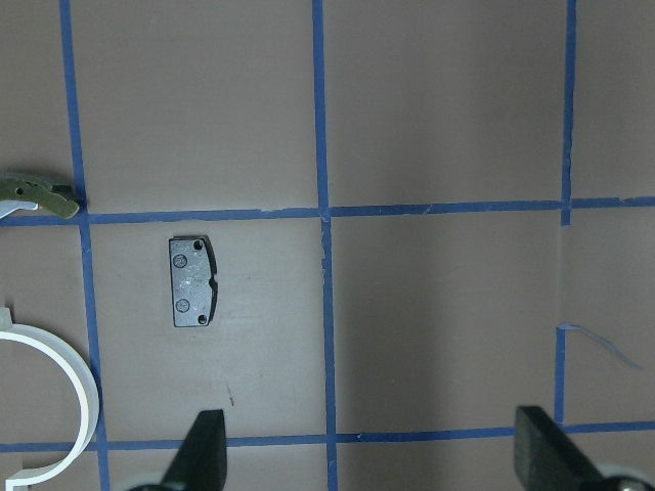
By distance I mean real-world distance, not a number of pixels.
- Let me check the distance from point (192,360) to point (91,309). Round it. Tell me briefly.
- Looks like 11 cm.
- what's the real distance point (573,393) to point (584,180)
Round it. Tell me briefly.
- Estimated: 22 cm.
- What depth does the camera see point (573,393) at? Round it. Tell me briefly.
- 50 cm, roughly.
- Judge whether point (584,180) lies more than 20 cm away from the camera. Yes or no?
- yes
- Estimate how far point (186,154) lies from point (434,181) in the physical scene. Round it. Tell me briefly.
- Roughly 25 cm.
- What's the z-distance of point (91,309) from the camera? Round it. Tell me briefly.
- The camera is 48 cm from point (91,309).
